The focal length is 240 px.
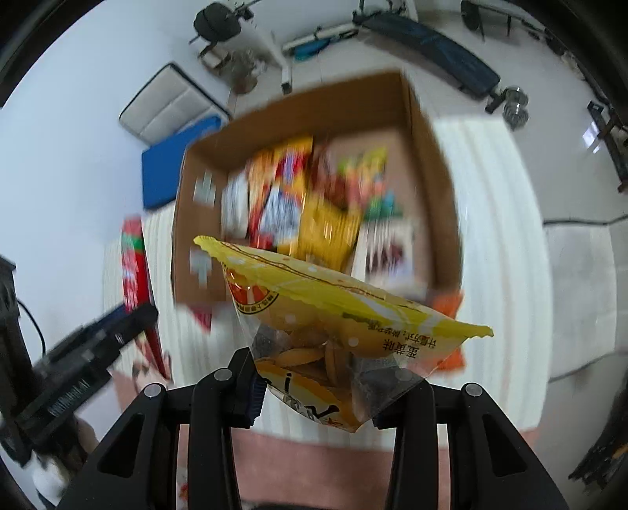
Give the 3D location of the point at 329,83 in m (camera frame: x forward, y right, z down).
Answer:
(0.229, 0.022, -0.219)

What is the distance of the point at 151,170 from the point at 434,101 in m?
1.47

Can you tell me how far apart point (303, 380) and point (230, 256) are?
0.04 metres

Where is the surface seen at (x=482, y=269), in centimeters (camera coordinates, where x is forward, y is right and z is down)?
(24.3, 21.1, 0.4)

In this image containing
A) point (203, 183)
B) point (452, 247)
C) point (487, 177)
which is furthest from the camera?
point (203, 183)

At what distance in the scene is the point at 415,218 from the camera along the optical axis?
0.900 ft

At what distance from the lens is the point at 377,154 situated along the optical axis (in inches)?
10.78

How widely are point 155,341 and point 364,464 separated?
0.33 metres

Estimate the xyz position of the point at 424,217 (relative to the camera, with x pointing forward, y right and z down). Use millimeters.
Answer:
(270, 138, -60)

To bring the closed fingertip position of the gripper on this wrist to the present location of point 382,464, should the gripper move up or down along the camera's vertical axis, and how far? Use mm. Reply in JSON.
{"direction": "down", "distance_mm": 257}

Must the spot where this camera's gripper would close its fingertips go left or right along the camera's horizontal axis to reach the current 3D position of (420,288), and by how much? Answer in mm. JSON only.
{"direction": "right", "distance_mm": 93}

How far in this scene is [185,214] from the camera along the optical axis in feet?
1.08

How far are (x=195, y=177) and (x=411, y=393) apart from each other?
1.321 feet

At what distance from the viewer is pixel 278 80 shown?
144.1cm

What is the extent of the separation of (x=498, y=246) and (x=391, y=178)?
0.17 metres

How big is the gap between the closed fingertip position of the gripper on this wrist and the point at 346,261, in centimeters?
16.4

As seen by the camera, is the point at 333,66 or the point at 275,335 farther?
the point at 333,66

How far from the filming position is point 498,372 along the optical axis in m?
0.22

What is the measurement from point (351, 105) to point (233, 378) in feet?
1.07

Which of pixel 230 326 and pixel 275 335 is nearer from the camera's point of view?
pixel 275 335

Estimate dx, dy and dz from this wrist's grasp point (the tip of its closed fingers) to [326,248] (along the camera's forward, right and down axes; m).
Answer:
(0.147, 0.017, -0.057)

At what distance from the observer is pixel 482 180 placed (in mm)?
248

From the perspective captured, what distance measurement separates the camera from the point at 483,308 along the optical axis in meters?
0.24

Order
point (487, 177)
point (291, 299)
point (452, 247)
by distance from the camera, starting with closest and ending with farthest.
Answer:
point (291, 299), point (452, 247), point (487, 177)

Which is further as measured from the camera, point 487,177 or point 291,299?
point 487,177

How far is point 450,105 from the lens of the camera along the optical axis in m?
0.92

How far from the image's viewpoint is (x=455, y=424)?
54 mm
